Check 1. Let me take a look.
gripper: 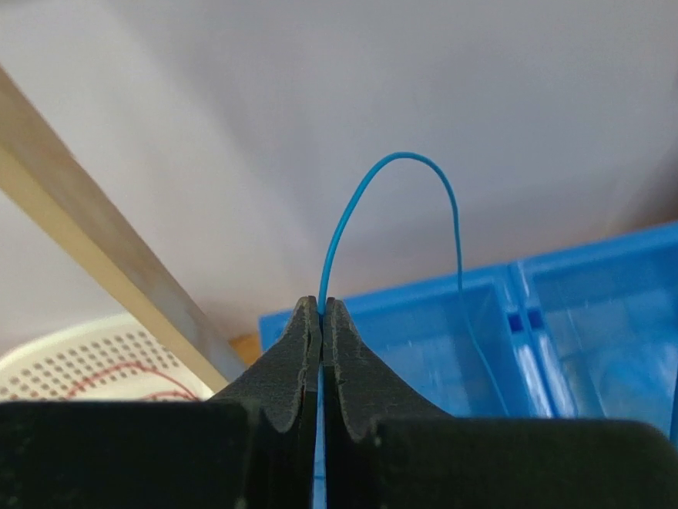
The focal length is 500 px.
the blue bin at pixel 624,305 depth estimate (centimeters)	37.5
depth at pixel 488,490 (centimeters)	3.0
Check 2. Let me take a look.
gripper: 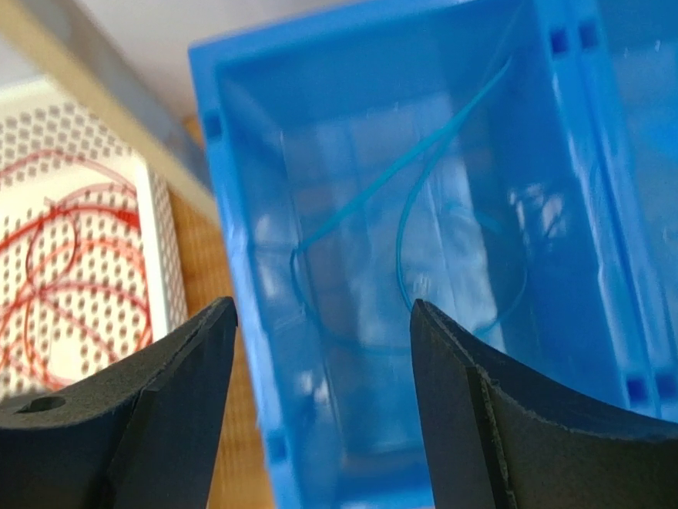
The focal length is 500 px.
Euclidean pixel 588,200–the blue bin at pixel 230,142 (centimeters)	14.2
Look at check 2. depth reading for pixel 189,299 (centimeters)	35.6
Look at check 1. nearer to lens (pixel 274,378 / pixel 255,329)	pixel 274,378
